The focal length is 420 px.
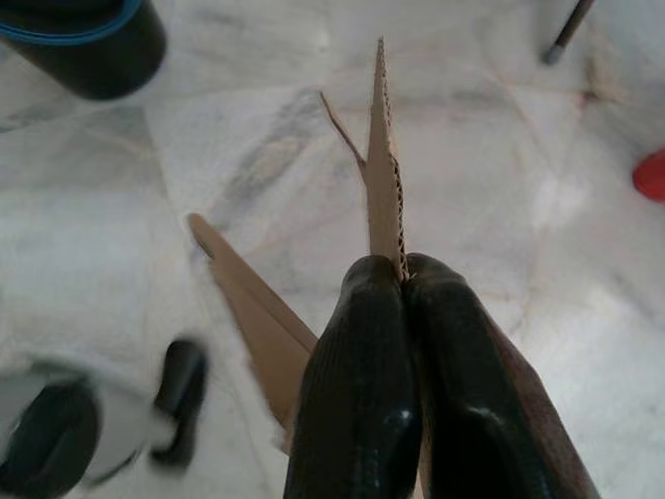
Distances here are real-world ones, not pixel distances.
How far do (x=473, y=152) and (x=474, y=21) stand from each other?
0.290m

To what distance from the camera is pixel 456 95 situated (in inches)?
30.19

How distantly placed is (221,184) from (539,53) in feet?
2.091

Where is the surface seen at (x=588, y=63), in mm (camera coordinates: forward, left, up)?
(781, -478, 344)

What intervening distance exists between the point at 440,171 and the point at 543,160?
0.592ft

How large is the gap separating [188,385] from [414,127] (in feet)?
1.856

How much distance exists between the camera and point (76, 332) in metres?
0.701

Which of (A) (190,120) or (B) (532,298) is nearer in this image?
(B) (532,298)

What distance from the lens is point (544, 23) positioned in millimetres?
806

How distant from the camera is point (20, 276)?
0.735m

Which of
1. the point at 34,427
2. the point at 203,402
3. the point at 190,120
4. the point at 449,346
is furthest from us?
the point at 190,120

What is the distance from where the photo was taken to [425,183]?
2.372ft

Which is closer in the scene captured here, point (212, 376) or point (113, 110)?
point (212, 376)

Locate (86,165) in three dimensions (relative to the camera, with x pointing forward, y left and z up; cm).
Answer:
(78.8, 45.9, 15.5)

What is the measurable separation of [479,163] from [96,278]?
27.00 inches

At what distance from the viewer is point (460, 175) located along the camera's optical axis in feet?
2.375

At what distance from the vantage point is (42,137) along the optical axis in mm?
826

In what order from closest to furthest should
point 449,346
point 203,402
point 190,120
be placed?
point 449,346
point 203,402
point 190,120

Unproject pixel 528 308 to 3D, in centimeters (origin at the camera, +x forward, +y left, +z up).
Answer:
(67.0, -31.2, -9.5)

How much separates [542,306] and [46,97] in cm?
101.0

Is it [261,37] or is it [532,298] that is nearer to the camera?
[532,298]

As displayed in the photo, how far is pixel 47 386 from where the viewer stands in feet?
1.062

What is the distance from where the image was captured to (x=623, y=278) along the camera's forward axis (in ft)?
2.213
